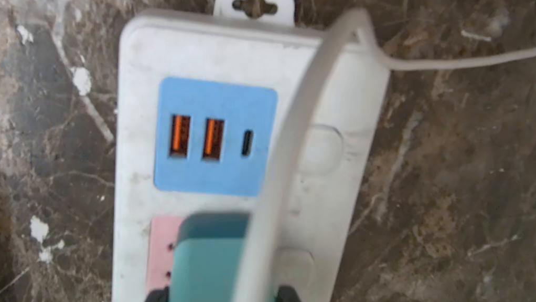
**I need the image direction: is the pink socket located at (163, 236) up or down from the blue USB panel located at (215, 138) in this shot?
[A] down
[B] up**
[A]

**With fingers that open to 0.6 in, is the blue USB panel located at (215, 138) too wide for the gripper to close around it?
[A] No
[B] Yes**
[B]

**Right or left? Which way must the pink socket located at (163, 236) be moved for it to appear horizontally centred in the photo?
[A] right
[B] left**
[A]

